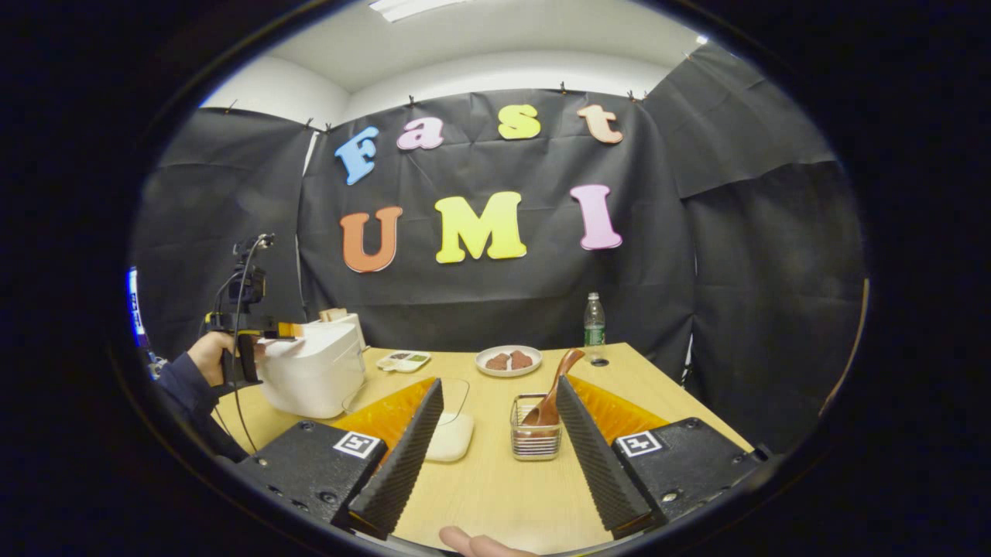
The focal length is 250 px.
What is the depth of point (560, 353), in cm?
78.6
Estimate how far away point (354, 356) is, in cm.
52.2
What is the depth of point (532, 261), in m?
0.936
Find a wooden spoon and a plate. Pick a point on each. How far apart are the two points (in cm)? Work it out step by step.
Wooden spoon: at (542, 416), depth ≈ 32.7 cm
Plate: at (486, 354), depth ≈ 76.8 cm
Gap in the image plane ≈ 10.7 cm
Depth gap = 76.8 - 32.7 = 44.1 cm
Total distance = √(gap in the image plane² + depth gap²) = √(10.7² + 44.1²) = 45.4 cm
